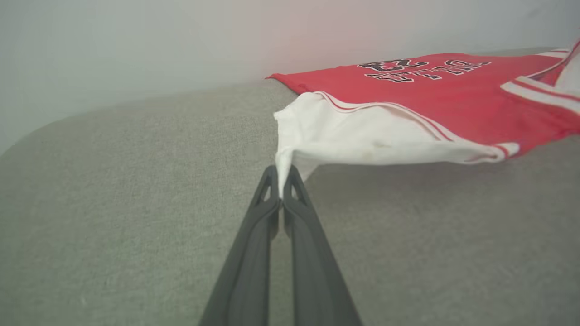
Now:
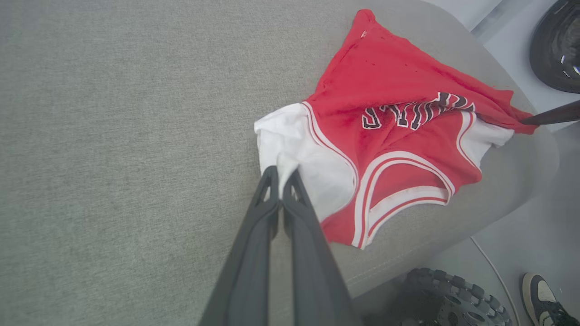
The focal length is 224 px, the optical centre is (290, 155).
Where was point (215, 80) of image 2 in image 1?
[406, 234]
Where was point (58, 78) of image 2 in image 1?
[200, 260]
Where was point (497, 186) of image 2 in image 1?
out of view
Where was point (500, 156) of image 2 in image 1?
out of view
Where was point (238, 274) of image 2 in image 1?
on the gripper
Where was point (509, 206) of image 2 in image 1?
out of view
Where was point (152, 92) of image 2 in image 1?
hidden
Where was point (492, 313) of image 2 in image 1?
out of view
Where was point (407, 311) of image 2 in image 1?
out of view
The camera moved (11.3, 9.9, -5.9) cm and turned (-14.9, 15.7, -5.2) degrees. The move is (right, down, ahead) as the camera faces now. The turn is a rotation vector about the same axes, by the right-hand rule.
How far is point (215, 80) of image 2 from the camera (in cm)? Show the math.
Match in image 1: (406, 234)
Lens distortion: small
Corrected for the turn = (406, 234) rotated by (14.9, -15.7, 5.2) degrees = (328, 175)
Disparity in x = 328 - 215 = 113 px
Pixels from centre = 328 - 290 = 38 px
Depth = (focal length * move right - pixels from centre * move ahead) / disparity = (224 * 11.3 - 38 * (-5.9)) / 113 = (2531.2 - (-224.2)) / 113 = 2755.4 / 113 = 24.4 cm
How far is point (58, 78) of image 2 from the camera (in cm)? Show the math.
Match in image 1: (200, 260)
Lens distortion: too large to triangulate
Depth ≈ 19.8 cm
